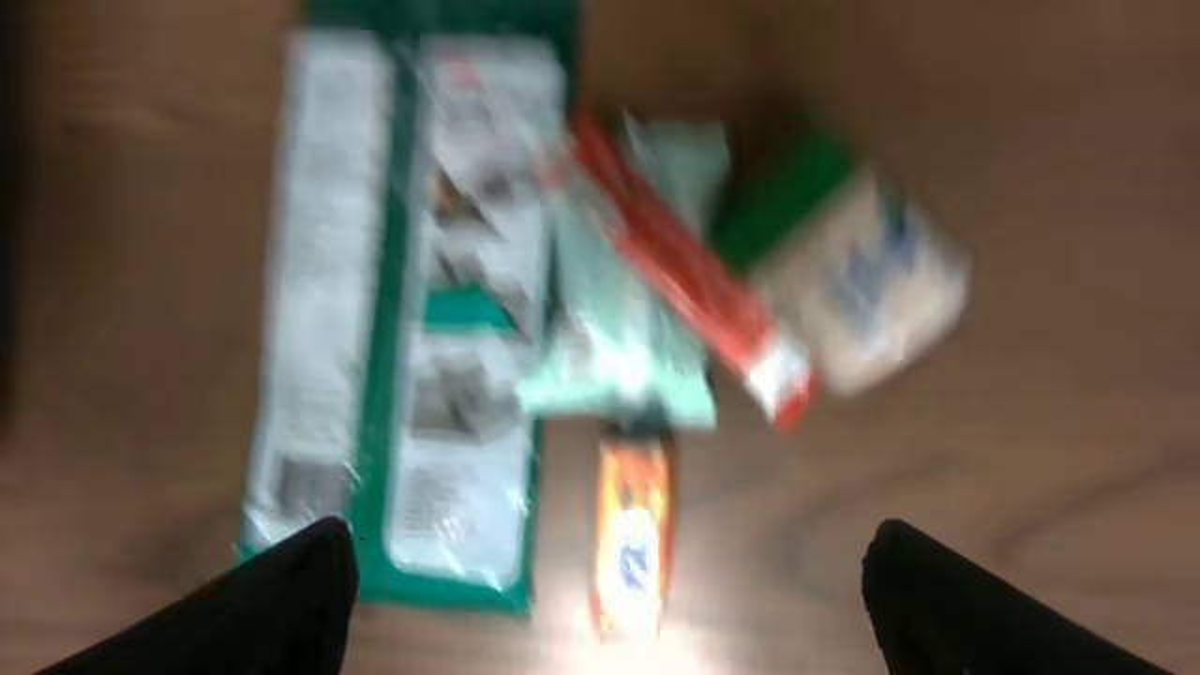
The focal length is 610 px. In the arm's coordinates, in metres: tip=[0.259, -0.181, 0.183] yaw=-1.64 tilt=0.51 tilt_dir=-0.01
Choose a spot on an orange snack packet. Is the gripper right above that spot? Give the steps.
Orange snack packet: pixel (634, 450)
Spot straight below the gripper: (614, 443)
Offset right in the picture ~ 0.007 m
Offset up in the picture ~ -0.003 m
Picture right, in the arm's axes = (cos(yaw), sin(yaw)) = (cos(-1.64), sin(-1.64)) = (-0.069, -0.998)
Picture up, in the arm's axes = (-sin(yaw), cos(yaw)) = (0.998, -0.069)
Move = offset right * picture right + offset up * picture up = 0.007 * (-0.069, -0.998) + (-0.003) * (0.998, -0.069) = (-0.003, -0.007) m
Goal = tip + move = (0.259, -0.181) + (-0.003, -0.007) = (0.256, -0.188) m
Distance to move = sqrt((-0.003)**2 + (-0.007)**2) = 0.008 m
Lined up (within 0.02 m)? 0.008 < 0.02, so yes
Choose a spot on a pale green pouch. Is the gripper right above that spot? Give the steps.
Pale green pouch: pixel (623, 359)
Spot straight below the gripper: (614, 443)
Offset right in the picture ~ 0.003 m
Offset up in the picture ~ 0.033 m
Picture right, in the arm's axes = (cos(yaw), sin(yaw)) = (cos(-1.64), sin(-1.64)) = (-0.069, -0.998)
Picture up, in the arm's axes = (-sin(yaw), cos(yaw)) = (0.998, -0.069)
Move = offset right * picture right + offset up * picture up = 0.003 * (-0.069, -0.998) + 0.033 * (0.998, -0.069) = (0.033, -0.005) m
Goal = tip + move = (0.259, -0.181) + (0.033, -0.005) = (0.292, -0.186) m
Distance to move = sqrt(0.033**2 + (-0.005)**2) = 0.033 m
Lined up (within 0.02 m)? 0.033 >= 0.02, so no
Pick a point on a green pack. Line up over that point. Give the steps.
Green pack: pixel (398, 443)
Spot straight below the gripper: (614, 443)
Offset right in the picture ~ -0.100 m
Offset up in the picture ~ -0.006 m
Picture right, in the arm's axes = (cos(yaw), sin(yaw)) = (cos(-1.64), sin(-1.64)) = (-0.069, -0.998)
Picture up, in the arm's axes = (-sin(yaw), cos(yaw)) = (0.998, -0.069)
Move = offset right * picture right + offset up * picture up = -0.100 * (-0.069, -0.998) + (-0.006) * (0.998, -0.069) = (0.001, 0.100) m
Goal = tip + move = (0.259, -0.181) + (0.001, 0.100) = (0.260, -0.081) m
Distance to move = sqrt(0.001**2 + 0.100**2) = 0.100 m
Lined up before the move (within 0.02 m)? 0.100 >= 0.02, so no
